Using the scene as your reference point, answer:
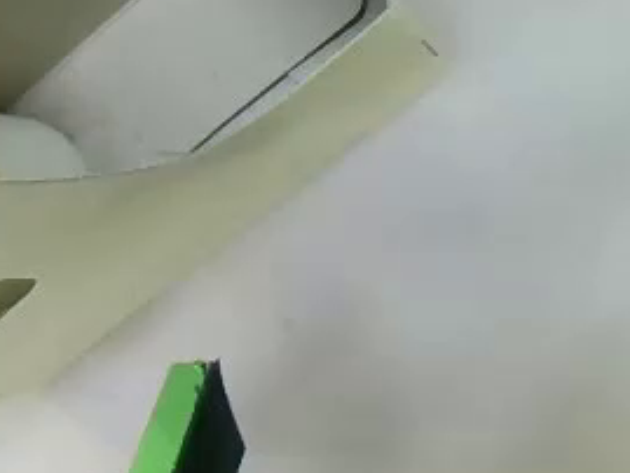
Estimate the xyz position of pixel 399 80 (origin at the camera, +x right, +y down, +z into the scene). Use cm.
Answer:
(2.2, -4.1, 22.1)

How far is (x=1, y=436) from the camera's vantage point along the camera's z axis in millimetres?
287

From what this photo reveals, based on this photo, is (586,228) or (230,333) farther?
(230,333)

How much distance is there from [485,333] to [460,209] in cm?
3.6

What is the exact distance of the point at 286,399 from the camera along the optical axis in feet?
0.830

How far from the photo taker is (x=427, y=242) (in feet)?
0.784

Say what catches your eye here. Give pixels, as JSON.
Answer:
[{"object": "white cup", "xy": [31, 148]}]

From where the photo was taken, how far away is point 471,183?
9.24 inches

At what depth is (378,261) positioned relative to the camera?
0.243 meters

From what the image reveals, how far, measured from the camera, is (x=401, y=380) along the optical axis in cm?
24.2

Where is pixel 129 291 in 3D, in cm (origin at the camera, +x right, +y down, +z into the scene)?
(-5.3, 1.6, 24.0)

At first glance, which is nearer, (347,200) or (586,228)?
(586,228)

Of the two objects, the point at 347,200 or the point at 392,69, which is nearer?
the point at 392,69

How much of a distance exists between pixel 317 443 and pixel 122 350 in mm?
69

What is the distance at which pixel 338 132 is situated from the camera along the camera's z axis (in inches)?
8.91

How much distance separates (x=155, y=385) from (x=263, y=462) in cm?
4.2

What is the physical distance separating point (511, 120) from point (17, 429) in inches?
7.75

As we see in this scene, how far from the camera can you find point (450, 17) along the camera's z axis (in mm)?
235
